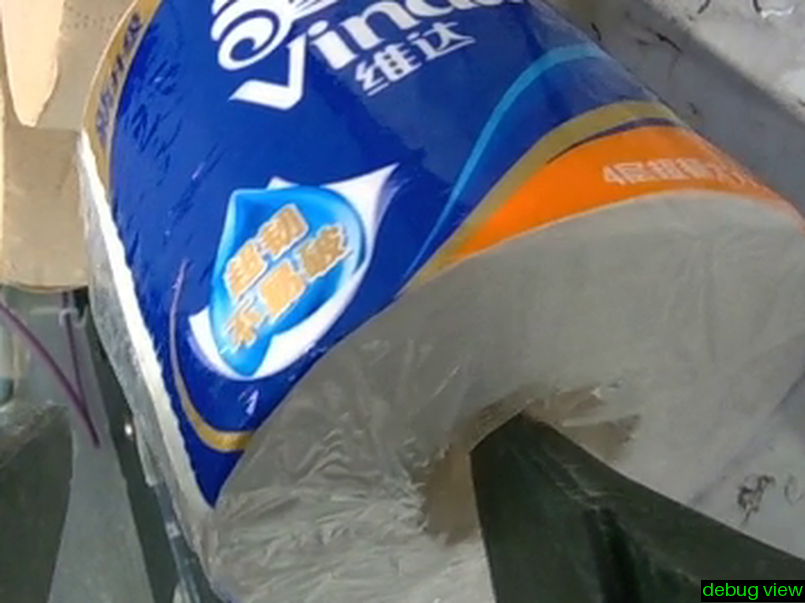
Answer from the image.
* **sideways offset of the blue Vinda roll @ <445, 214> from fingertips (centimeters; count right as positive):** +2
